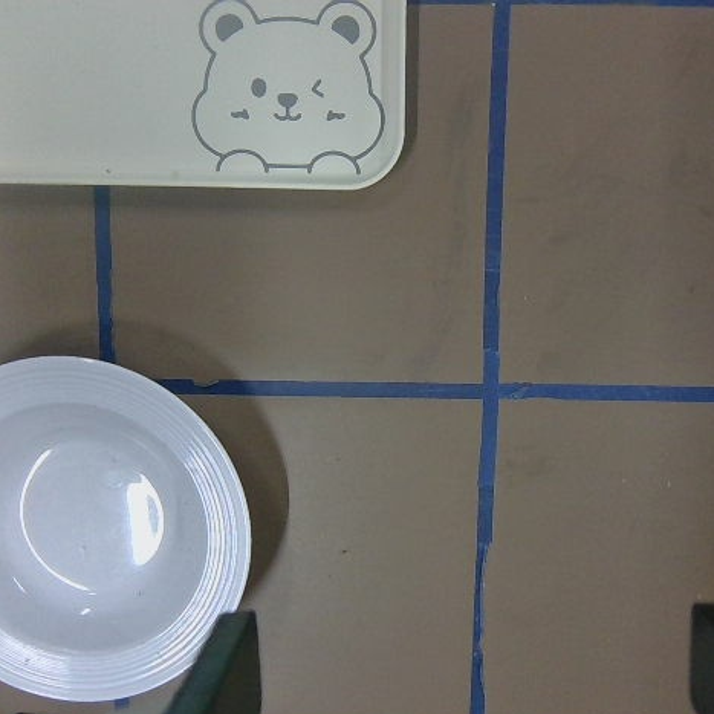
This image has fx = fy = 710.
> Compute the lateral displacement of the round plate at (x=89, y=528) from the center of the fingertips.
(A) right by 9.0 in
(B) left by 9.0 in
(B)
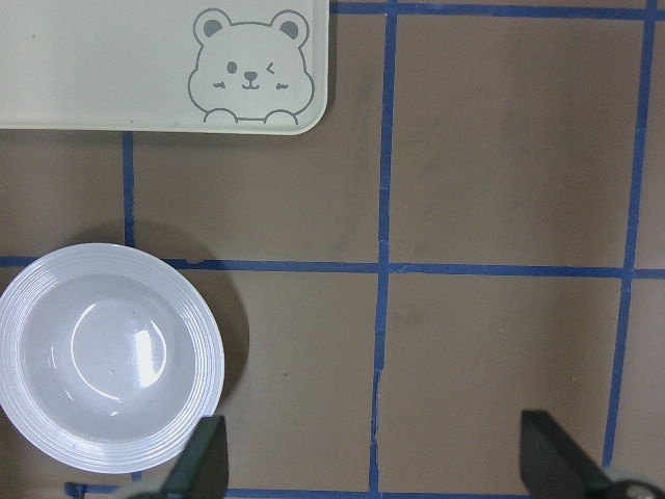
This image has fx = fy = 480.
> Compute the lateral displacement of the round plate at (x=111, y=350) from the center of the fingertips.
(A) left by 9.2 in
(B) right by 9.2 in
(A)
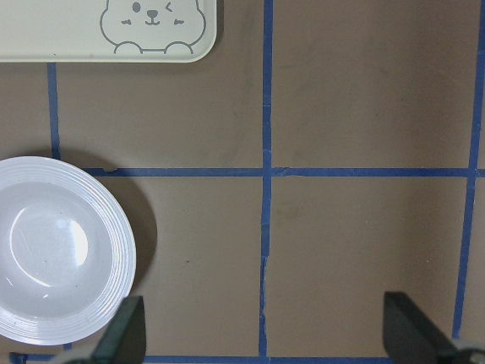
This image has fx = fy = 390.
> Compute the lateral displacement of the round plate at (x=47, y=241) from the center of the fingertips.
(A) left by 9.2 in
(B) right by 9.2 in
(A)
